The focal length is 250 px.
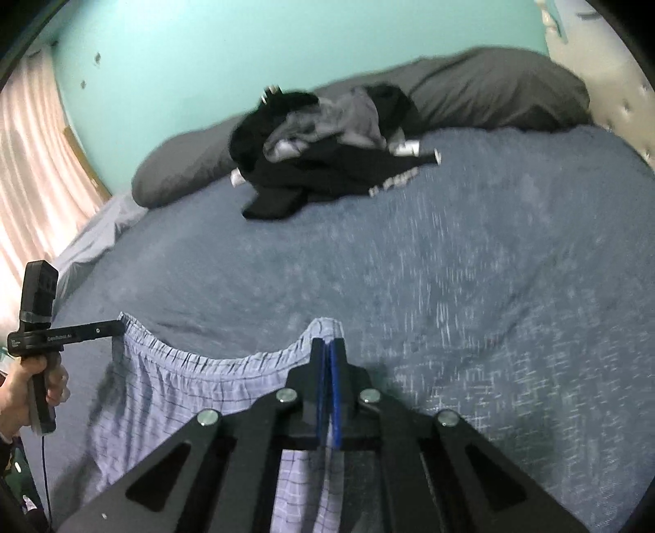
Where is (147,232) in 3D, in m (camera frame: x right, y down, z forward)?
(-0.640, -0.178, 0.729)

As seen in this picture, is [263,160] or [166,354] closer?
[166,354]

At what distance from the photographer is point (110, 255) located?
0.757 m

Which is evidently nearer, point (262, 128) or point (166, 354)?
point (166, 354)

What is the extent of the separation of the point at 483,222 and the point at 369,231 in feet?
0.494

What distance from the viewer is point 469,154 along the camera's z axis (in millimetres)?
409

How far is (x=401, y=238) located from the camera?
0.960ft

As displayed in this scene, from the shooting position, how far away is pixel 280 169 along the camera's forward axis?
0.454 metres

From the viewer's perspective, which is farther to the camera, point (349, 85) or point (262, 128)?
point (349, 85)

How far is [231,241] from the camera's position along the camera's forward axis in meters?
0.423

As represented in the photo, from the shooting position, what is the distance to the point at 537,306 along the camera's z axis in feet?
0.539

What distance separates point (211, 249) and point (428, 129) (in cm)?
60.1

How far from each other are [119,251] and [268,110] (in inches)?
29.85

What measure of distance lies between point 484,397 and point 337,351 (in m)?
0.122

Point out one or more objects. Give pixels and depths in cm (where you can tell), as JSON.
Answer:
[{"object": "shorts", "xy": [184, 390], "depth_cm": 19.4}, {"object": "pink curtain", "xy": [32, 164]}]

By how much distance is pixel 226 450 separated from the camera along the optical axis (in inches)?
2.48

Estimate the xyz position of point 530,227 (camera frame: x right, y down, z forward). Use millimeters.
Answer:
(251, -67, 229)

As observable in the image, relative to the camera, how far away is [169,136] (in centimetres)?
96.6
